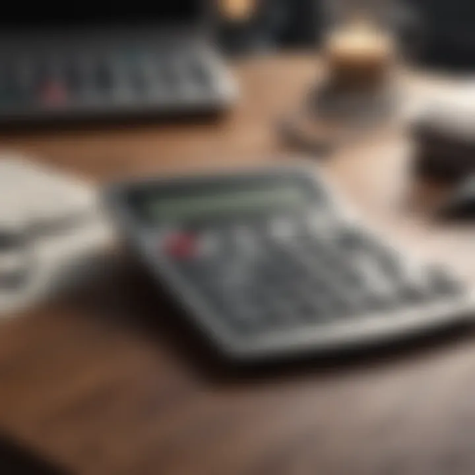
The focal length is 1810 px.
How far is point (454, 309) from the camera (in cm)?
85.7
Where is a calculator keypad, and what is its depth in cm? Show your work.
Pixel: (299, 275)
Edge pixels: (174, 263), (459, 289)
Size in the image = sqrt((459 - 174)^2 + (289 - 263)^2) = 286 px
True size ≈ 13.8 cm
Distance = focal length * true size / size in the image = 1810 * 13.8 / 286 = 87.3 cm
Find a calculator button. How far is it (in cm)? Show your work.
Pixel: (181, 245)
Edge pixels: (163, 244), (197, 247)
Size in the image = sqrt((197 - 163)^2 + (247 - 244)^2) = 34 px
True size ≈ 1.7 cm
Distance = focal length * true size / size in the image = 1810 * 1.7 / 34 = 90.5 cm
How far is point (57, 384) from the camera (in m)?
0.793
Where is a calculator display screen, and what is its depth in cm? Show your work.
Pixel: (222, 203)
Edge pixels: (143, 210), (307, 196)
Size in the image = sqrt((307 - 143)^2 + (210 - 196)^2) = 165 px
True size ≈ 8.4 cm
Distance = focal length * true size / size in the image = 1810 * 8.4 / 165 = 92.1 cm
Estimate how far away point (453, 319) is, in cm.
85.4
